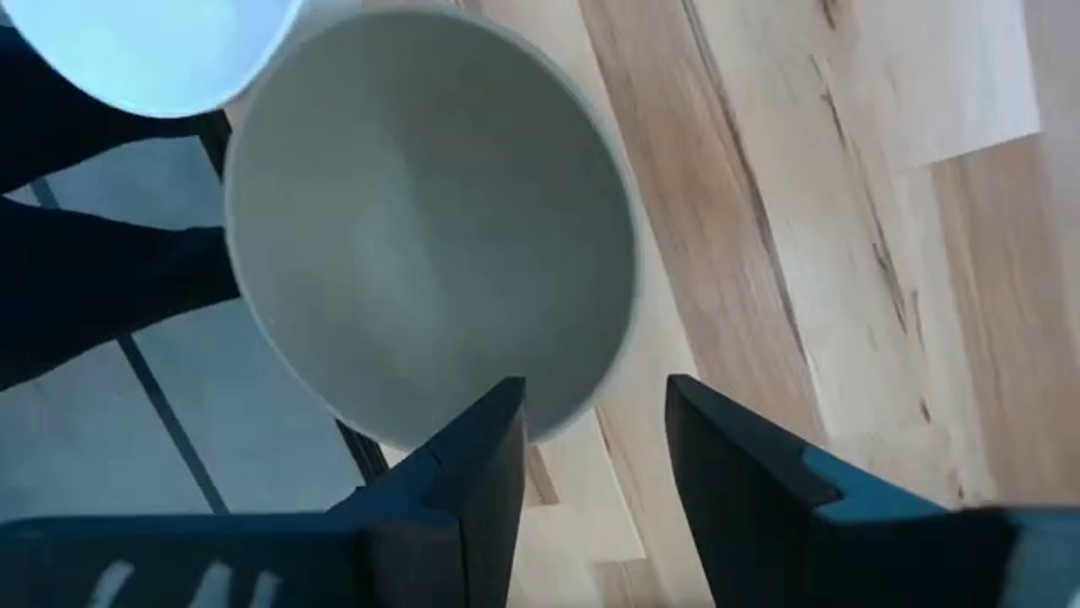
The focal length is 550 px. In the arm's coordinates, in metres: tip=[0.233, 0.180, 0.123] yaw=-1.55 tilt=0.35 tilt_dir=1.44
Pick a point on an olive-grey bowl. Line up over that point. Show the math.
Olive-grey bowl: at (424, 254)
Spot straight below the gripper: (687, 257)
Error right in the image ≈ -0.109 m
Error up in the image ≈ -0.001 m
Image right, in the arm's axes = (cos(yaw), sin(yaw)) = (cos(-1.55), sin(-1.55)) = (0.021, -1.000)
Image up, in the arm's axes = (-sin(yaw), cos(yaw)) = (1.000, 0.021)
Move = error right · image right + error up · image up = -0.109 · (0.021, -1.000) + (-0.001) · (1.000, 0.021) = (-0.003, 0.109) m
Target = tip + move = (0.233, 0.180) + (-0.003, 0.109) = (0.230, 0.289) m
Length of the move = √((-0.003)² + 0.109²) = 0.109 m
Lined up before moving (within 0.02 m)? 0.109 ≥ 0.02, so no
